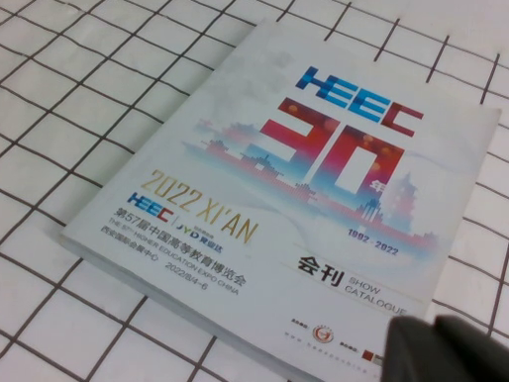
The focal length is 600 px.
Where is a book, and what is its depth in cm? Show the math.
Position in the image: (287, 215)
Edges: (148, 141), (440, 270)
Span in the image = √((440 − 148)² + (270 − 141)²) = 319 px
Actual span ≈ 21.5 cm
Distance from the camera = focal length × actual span ÷ span in the image = 600 × 21.5 ÷ 319 = 40.4 cm
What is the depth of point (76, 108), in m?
0.466
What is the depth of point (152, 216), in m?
0.394
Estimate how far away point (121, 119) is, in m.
0.463
